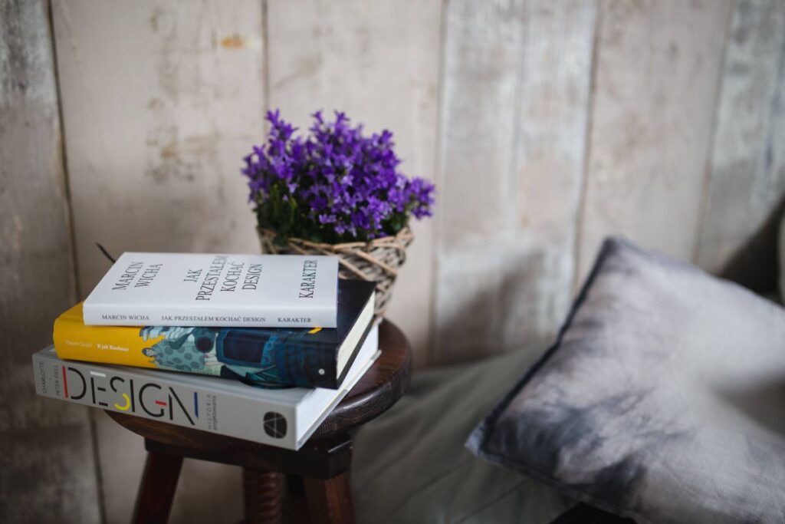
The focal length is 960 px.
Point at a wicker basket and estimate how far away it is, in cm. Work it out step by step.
Pixel: (354, 258)
Edges: (260, 239), (399, 266)
Size in the image = sqrt((399 - 260)^2 + (266 - 239)^2) = 142 px
Actual size: about 13.3 cm
Distance from the camera = focal length * actual size / size in the image = 960 * 13.3 / 142 = 89.9 cm
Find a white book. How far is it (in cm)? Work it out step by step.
Pixel: (200, 397)
Edges: (35, 385), (334, 406)
Size in the image = sqrt((334 - 35)^2 + (406 - 385)^2) = 300 px
Actual size: about 24.1 cm
Distance from the camera = focal length * actual size / size in the image = 960 * 24.1 / 300 = 77.1 cm
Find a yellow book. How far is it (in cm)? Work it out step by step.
Pixel: (104, 341)
Edges: (54, 332), (195, 371)
Size in the image = sqrt((195 - 54)^2 + (371 - 332)^2) = 146 px
Actual size: about 11.9 cm
Distance from the camera = focal length * actual size / size in the image = 960 * 11.9 / 146 = 78.2 cm
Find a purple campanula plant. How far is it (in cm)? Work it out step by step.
Pixel: (331, 182)
Edges: (243, 168), (433, 201)
Size in the image = sqrt((433 - 243)^2 + (201 - 168)^2) = 193 px
Actual size: about 17.8 cm
Distance from the camera = focal length * actual size / size in the image = 960 * 17.8 / 193 = 88.5 cm
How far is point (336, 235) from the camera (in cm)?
89.3
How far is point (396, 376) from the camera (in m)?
0.868
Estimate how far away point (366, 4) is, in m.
1.102
